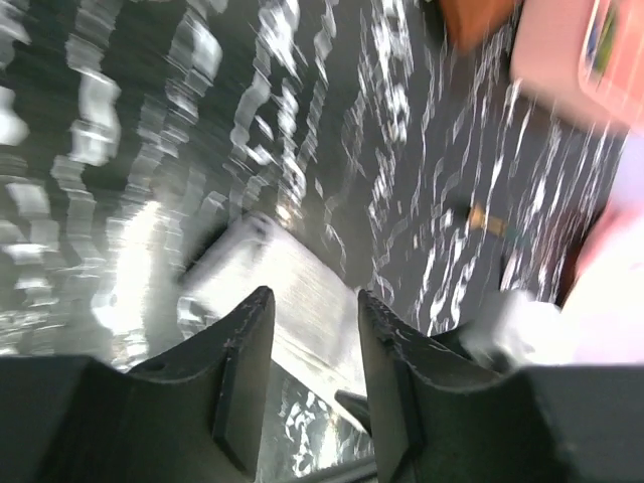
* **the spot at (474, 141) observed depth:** 44.3 cm.
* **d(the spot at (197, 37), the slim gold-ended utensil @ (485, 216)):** 38.5 cm.
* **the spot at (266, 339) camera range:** 12.0 cm.
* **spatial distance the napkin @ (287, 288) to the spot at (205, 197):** 9.6 cm.
